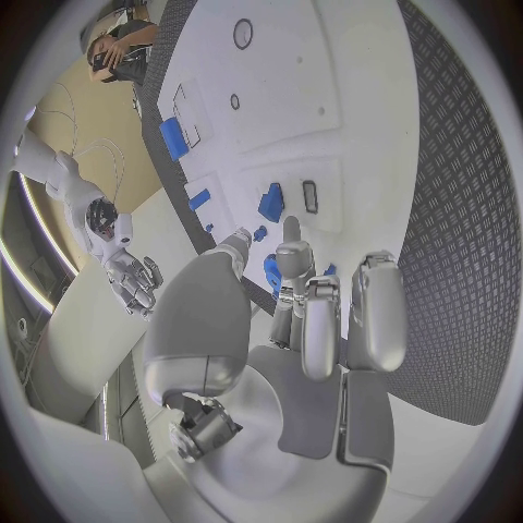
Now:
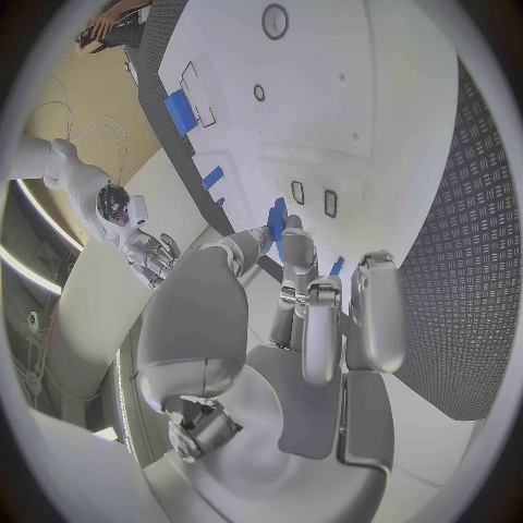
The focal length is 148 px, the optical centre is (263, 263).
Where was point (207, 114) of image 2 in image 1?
[193, 134]
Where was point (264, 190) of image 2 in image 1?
[246, 204]
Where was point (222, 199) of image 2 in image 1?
[211, 226]
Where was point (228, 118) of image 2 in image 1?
[212, 136]
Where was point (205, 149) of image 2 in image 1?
[195, 176]
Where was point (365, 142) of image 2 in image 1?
[332, 114]
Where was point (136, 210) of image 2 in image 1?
[122, 227]
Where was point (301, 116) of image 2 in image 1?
[271, 111]
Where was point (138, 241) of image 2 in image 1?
[122, 260]
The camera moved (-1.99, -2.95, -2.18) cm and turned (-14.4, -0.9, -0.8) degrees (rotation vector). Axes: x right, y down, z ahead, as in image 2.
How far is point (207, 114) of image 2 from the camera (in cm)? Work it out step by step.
In image 1: (193, 134)
Lens distortion: too large to triangulate
Depth ~ 14.0 cm
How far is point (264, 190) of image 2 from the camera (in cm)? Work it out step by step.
In image 1: (246, 204)
Lens distortion: too large to triangulate
Depth ~ 19.2 cm
